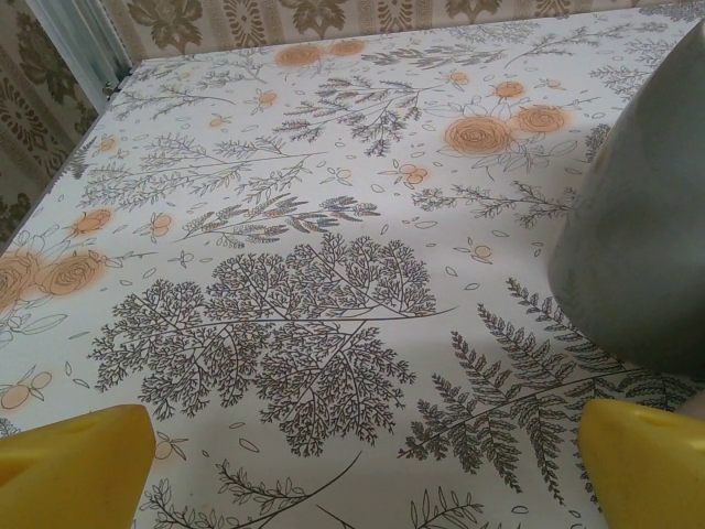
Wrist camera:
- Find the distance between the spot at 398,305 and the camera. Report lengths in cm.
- 19.0 centimetres
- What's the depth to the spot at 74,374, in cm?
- 18.6 centimetres
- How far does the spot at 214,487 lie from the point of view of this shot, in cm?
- 15.0 centimetres
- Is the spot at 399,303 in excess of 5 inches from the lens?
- yes
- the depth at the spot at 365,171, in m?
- 0.250 metres
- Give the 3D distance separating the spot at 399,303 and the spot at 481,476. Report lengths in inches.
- 3.0 inches
